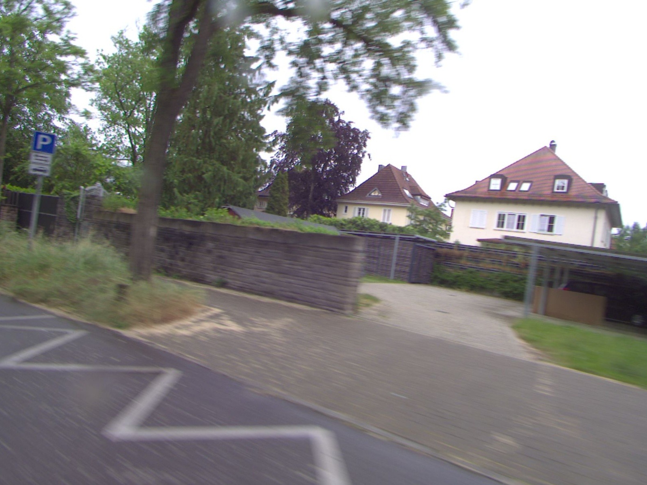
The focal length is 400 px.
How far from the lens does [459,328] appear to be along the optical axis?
29.6 feet

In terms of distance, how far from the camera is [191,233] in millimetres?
11471

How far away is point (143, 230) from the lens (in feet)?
23.9

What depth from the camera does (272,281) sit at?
9.75 meters

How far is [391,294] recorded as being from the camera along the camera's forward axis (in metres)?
14.8

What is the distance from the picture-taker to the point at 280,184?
31377 mm

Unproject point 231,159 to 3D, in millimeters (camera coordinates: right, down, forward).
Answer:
(-6352, -5536, 28074)

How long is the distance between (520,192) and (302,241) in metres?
31.3

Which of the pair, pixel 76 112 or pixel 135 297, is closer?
pixel 135 297

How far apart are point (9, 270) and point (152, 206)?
3417mm

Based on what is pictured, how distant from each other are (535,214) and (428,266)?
16.0 m

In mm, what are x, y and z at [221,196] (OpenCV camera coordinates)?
(-6688, -2904, 26601)

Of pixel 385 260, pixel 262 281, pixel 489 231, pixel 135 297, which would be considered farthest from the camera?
pixel 489 231

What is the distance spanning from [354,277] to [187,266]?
5.32 m

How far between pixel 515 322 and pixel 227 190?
18623 mm

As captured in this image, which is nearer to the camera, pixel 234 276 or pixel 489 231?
pixel 234 276

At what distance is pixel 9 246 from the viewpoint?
32.3 feet

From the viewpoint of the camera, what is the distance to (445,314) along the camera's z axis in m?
11.4

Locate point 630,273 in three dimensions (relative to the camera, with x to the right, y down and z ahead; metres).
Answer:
(14.20, 1.39, 18.07)

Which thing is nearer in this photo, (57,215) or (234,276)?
(234,276)

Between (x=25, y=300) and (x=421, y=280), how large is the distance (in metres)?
18.7

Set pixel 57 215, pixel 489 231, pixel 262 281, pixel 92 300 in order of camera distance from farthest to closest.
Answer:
pixel 489 231 > pixel 57 215 > pixel 262 281 > pixel 92 300

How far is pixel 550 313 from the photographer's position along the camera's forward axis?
577 inches
